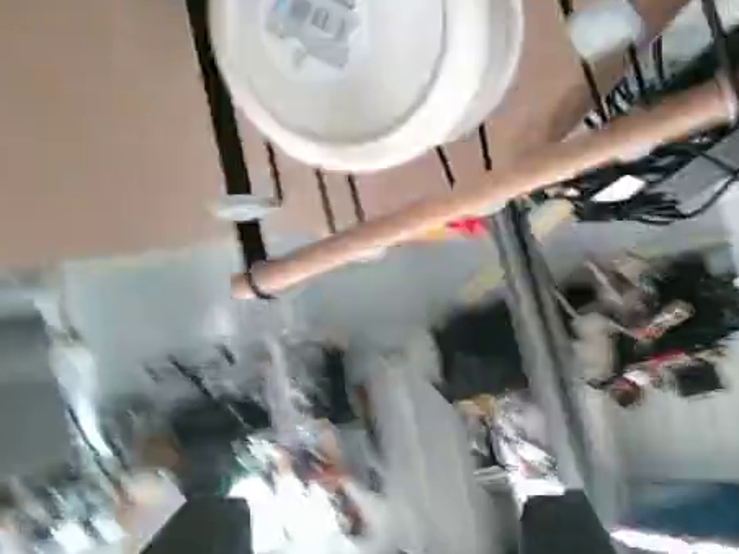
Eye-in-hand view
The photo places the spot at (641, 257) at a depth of sixteen feet.
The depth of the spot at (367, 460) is eighteen feet.
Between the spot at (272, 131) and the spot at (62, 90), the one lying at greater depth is the spot at (62, 90).
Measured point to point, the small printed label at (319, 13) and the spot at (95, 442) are twenty feet apart.
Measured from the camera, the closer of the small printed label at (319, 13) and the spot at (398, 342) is the small printed label at (319, 13).
